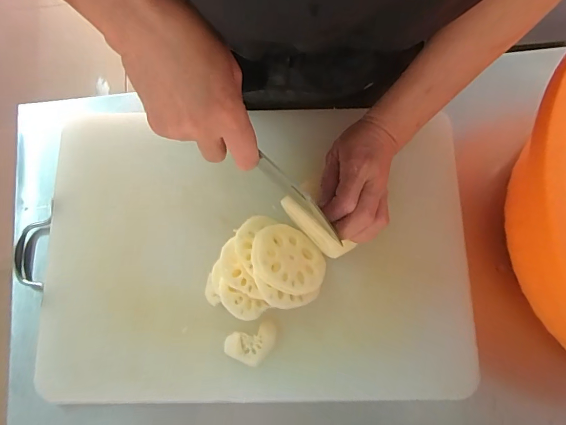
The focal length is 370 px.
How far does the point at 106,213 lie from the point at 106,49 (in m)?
1.23

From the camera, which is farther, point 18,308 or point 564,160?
point 18,308

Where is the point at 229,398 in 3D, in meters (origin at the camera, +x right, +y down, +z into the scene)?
(-0.054, 0.187, 0.372)

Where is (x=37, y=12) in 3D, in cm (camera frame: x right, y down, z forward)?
(-90.9, -74.1, 137.2)

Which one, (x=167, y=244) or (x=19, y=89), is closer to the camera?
(x=167, y=244)

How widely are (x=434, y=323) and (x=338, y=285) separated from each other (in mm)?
108

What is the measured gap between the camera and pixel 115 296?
0.40 m

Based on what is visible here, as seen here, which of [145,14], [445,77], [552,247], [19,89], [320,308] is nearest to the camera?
[145,14]

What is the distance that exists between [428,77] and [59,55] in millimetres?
1518

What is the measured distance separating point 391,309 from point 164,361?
246 millimetres

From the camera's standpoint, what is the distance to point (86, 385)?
0.38 m

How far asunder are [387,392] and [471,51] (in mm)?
328

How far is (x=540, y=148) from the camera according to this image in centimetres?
28.3

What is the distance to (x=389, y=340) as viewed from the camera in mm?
395

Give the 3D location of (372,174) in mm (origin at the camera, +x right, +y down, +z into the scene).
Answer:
(77, -33, 322)

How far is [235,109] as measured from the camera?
9.37 inches

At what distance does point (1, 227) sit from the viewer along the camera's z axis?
1317 mm

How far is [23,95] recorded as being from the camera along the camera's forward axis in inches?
54.12

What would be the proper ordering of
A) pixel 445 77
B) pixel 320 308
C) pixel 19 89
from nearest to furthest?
pixel 445 77, pixel 320 308, pixel 19 89

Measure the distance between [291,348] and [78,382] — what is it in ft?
0.72

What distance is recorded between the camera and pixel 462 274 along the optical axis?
0.39 metres

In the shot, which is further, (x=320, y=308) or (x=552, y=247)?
(x=320, y=308)

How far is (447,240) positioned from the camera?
40.2 centimetres
